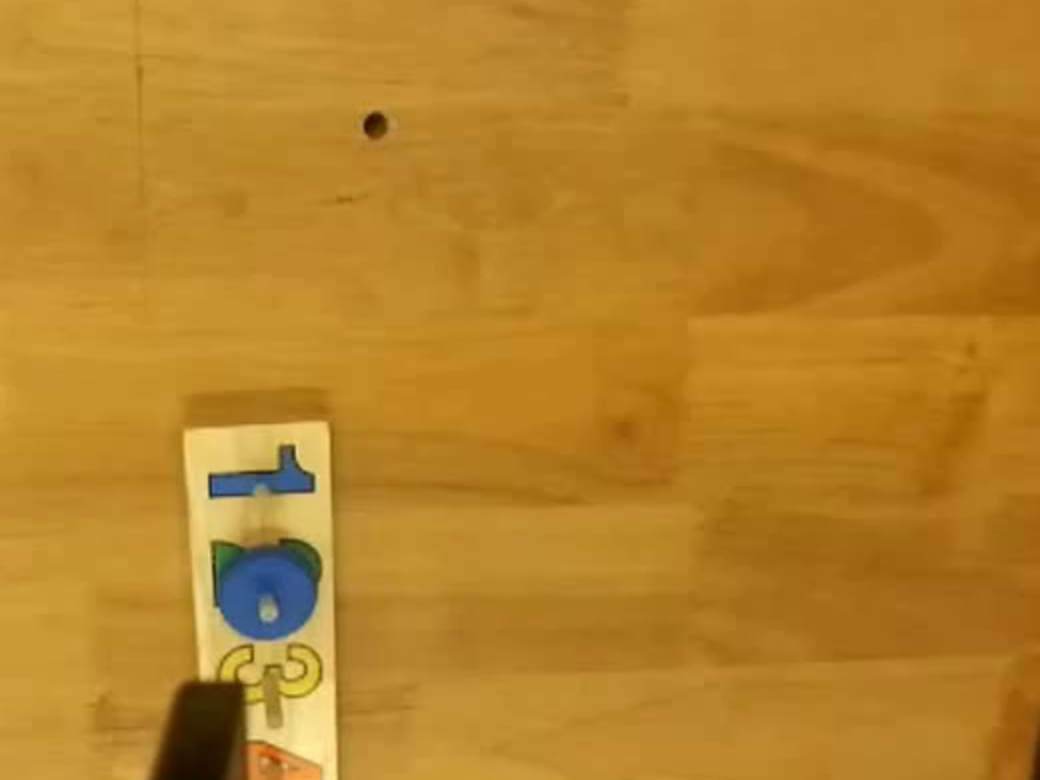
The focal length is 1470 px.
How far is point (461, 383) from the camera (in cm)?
55.0
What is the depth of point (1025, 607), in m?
0.63
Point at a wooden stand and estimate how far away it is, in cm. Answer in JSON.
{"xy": [305, 727], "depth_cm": 60.5}
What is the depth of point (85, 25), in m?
0.48
